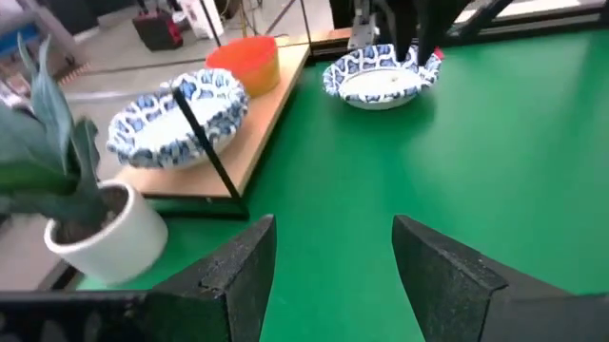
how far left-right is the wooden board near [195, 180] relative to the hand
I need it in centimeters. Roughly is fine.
left: 15 centimetres
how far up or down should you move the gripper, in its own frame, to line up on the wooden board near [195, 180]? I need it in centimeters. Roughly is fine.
down: 8 centimetres
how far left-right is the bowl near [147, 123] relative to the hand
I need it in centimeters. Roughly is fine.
left: 23 centimetres
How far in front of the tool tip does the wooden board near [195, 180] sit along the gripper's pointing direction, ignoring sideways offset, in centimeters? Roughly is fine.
25 centimetres
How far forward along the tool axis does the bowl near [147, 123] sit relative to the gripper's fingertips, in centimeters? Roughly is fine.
32 centimetres
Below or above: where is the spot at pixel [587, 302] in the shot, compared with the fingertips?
below
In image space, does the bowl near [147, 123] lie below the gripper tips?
no
